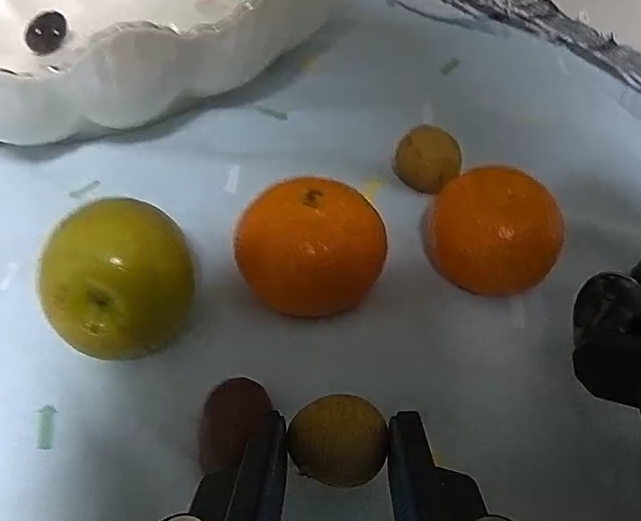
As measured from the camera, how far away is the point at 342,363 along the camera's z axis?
15.8 centimetres

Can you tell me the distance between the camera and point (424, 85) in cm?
25.8

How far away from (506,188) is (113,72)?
0.463 ft

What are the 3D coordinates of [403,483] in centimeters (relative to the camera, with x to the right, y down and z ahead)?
(1.5, 4.0, 9.3)

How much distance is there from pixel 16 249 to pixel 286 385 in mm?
122

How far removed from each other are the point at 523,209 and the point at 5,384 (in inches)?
6.80

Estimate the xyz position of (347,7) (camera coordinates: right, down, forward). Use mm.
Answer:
(17, -165, 329)

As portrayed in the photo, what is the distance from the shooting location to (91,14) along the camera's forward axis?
0.329 meters

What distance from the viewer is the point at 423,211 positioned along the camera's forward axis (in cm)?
20.0

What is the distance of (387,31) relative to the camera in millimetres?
302

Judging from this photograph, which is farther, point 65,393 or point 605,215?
point 605,215

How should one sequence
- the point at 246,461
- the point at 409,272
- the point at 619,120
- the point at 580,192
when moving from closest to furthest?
the point at 246,461 → the point at 409,272 → the point at 580,192 → the point at 619,120

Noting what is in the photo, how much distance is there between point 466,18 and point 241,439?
31.2cm

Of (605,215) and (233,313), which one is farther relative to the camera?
(605,215)

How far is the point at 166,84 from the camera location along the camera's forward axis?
0.660 ft

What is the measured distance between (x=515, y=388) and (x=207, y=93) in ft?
0.569

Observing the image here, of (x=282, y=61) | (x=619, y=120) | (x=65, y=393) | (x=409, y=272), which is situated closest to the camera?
(x=65, y=393)

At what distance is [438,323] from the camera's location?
0.167 m

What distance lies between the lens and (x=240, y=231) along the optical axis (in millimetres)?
161

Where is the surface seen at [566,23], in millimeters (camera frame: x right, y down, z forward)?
(177, -174, 343)

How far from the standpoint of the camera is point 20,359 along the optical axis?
0.157 meters

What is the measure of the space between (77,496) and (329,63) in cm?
23.2
